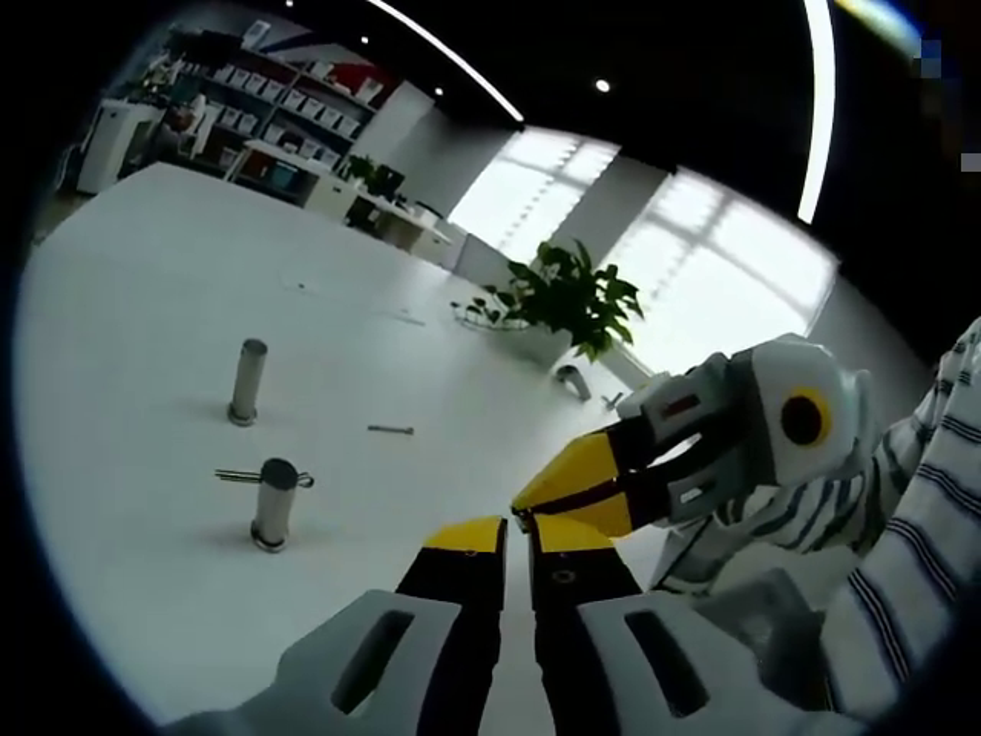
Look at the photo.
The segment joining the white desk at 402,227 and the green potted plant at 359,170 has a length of 84.3 cm.
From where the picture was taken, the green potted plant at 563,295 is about 87.8 cm away.
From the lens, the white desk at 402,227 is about 313.1 cm away.
